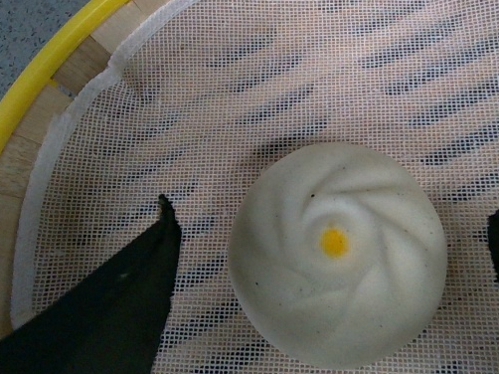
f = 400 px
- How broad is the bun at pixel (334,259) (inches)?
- The bun at pixel (334,259): about 2.1 inches.
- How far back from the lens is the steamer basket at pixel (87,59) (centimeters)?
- I'd estimate 12.3 centimeters.
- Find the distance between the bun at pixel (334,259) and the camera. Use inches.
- 3.4 inches, roughly.
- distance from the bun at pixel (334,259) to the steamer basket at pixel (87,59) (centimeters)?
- The distance is about 9.6 centimeters.
